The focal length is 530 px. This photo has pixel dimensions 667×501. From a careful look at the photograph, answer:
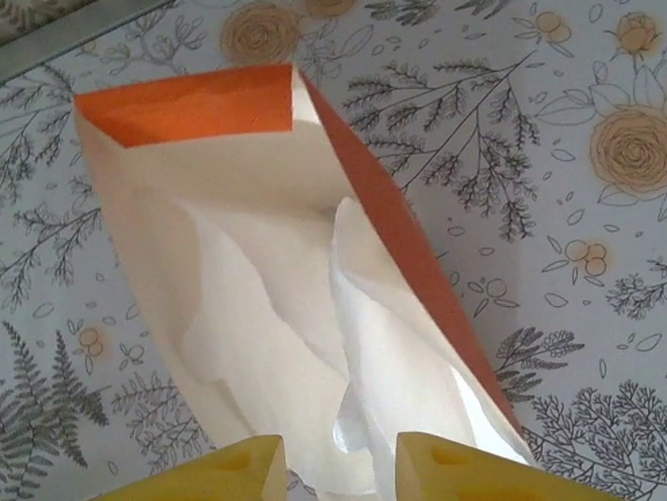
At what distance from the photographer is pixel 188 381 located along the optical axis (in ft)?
0.40

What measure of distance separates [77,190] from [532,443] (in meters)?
0.23

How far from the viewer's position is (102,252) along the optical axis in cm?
24.6

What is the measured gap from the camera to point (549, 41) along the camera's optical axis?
242 mm

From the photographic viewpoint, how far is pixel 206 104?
0.11m

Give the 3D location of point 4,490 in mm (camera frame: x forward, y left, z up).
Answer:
(227, 144, -105)

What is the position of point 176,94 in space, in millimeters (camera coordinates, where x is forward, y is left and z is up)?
(109, 32, 32)

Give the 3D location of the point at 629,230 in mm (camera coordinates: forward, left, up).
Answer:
(219, -124, 8)

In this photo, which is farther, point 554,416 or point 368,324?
point 554,416

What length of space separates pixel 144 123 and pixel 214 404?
67 mm

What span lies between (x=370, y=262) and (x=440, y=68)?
0.17 m

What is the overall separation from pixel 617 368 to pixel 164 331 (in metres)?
0.18

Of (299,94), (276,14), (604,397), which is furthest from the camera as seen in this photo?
(276,14)

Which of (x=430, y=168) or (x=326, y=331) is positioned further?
(x=430, y=168)

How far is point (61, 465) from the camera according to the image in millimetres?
227

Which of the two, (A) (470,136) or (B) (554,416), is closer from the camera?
(B) (554,416)

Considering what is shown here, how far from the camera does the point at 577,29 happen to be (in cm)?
24.1

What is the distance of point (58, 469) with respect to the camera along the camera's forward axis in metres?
0.23

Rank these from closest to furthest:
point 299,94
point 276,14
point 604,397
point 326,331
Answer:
1. point 299,94
2. point 326,331
3. point 604,397
4. point 276,14

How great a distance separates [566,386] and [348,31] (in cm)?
18.7

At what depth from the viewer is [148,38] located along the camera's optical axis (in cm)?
26.8

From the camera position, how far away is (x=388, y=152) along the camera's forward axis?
239 mm
